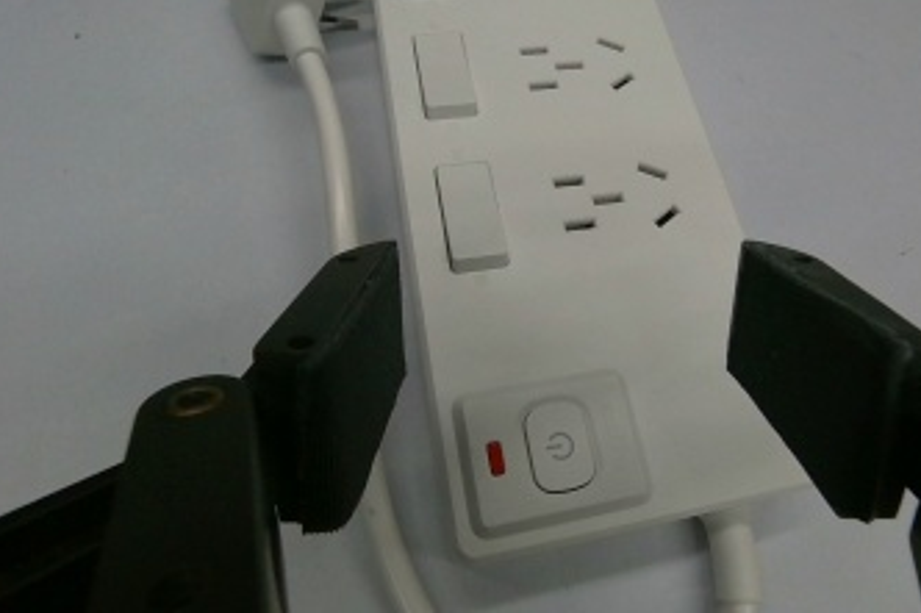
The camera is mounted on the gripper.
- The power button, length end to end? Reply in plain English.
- Maybe 1.9 cm.
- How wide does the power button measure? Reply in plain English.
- I'd put it at 1.3 cm.
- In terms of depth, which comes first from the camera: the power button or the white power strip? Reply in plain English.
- The power button.
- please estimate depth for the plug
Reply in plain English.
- I'd say 16.5 cm.
